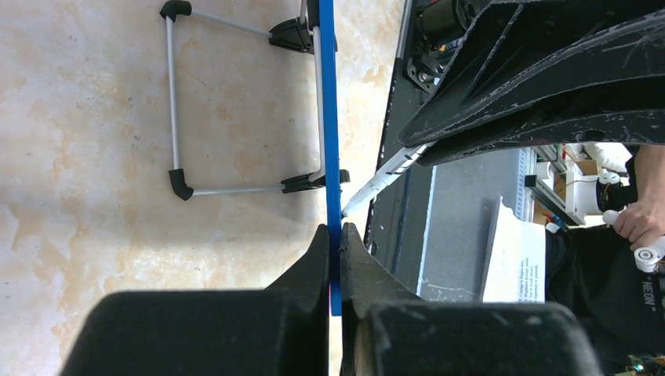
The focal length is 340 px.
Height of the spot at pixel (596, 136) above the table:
255 millimetres.
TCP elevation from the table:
171 millimetres.
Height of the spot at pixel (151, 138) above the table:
0 millimetres.
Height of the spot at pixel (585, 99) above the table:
254 millimetres.
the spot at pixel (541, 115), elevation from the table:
239 millimetres.
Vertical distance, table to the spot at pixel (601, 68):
262 millimetres.
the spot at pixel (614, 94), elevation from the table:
263 millimetres.
